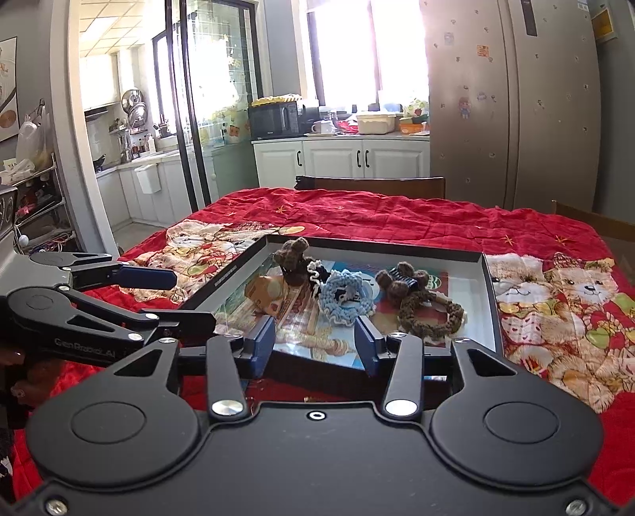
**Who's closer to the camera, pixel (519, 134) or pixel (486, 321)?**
pixel (486, 321)

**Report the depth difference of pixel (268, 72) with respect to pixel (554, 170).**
1199 millimeters

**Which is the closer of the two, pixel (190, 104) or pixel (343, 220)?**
pixel (343, 220)

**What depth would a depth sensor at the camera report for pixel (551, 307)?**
273 millimeters

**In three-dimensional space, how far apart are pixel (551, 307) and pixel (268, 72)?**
2603 millimeters

